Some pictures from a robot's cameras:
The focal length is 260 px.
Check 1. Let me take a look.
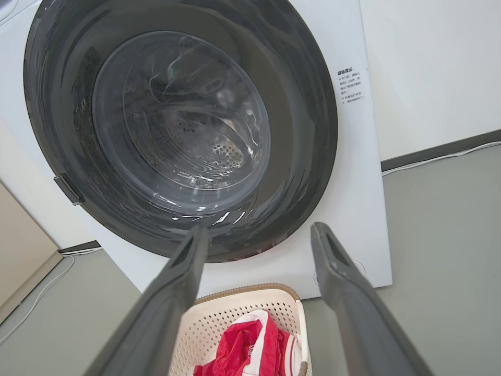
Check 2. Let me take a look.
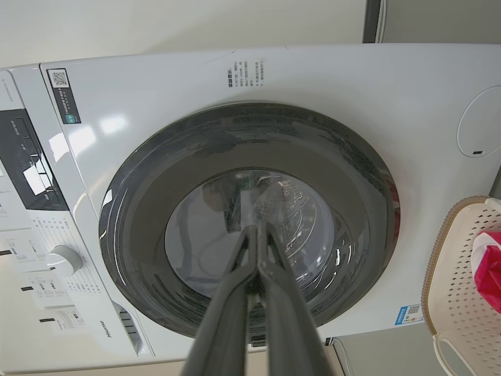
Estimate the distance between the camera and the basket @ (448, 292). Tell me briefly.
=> 44.3 cm from the camera.
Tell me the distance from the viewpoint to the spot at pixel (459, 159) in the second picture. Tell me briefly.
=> 38.2 cm from the camera.
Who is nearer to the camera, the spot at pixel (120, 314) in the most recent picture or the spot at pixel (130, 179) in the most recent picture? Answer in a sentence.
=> That's the spot at pixel (130, 179) in the most recent picture.
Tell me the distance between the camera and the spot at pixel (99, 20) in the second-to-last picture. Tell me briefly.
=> It's 31.8 cm away.
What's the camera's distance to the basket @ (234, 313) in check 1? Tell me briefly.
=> That's 54.0 cm.
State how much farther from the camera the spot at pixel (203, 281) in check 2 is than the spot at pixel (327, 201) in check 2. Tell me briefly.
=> The gap is 10.6 cm.
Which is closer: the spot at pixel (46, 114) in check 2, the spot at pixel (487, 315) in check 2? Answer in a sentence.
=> It looks like the spot at pixel (46, 114) in check 2 is nearer.
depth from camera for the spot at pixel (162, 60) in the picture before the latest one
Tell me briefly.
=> It's 37.7 cm away.
